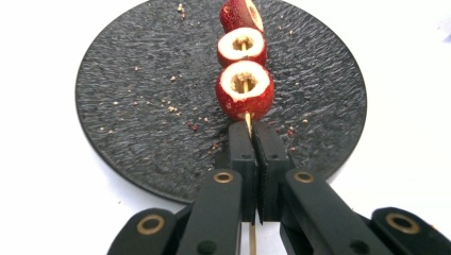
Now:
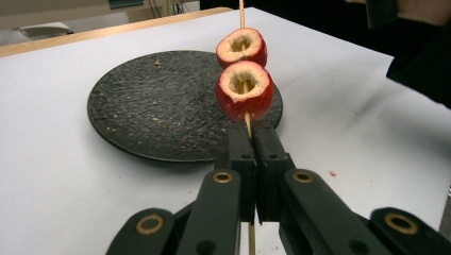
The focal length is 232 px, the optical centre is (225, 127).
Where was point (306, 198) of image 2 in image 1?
on the gripper
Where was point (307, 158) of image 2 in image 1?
[392, 193]
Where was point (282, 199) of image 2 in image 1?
on the gripper
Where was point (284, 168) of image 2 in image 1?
on the gripper
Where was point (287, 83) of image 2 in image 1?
[368, 50]
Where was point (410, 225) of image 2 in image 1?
on the gripper
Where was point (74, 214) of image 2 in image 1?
out of view
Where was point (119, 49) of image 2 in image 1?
out of view
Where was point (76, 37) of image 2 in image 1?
out of view
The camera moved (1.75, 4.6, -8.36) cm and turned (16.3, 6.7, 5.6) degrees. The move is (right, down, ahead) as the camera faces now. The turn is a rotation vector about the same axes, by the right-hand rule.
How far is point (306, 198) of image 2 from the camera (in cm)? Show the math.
Match in image 1: it moves with the camera, so can't triangulate
Depth: about 6.1 cm
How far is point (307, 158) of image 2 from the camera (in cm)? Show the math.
Match in image 1: (392, 193)
Lens distortion: small
Corrected for the turn = (392, 193) rotated by (-16.3, -6.7, -5.6) degrees = (379, 247)
Shift in y = 247 - 158 = 89 px
Pixels from centre = 247 - 127 = 120 px
Depth = (focal length * move down - pixels from centre * move ahead) / shift = (232 * 4.6 - 120 * (-8.36)) / 89 = (1067.2 - (-1003.2)) / 89 = 2070.4 / 89 = 23.3 cm
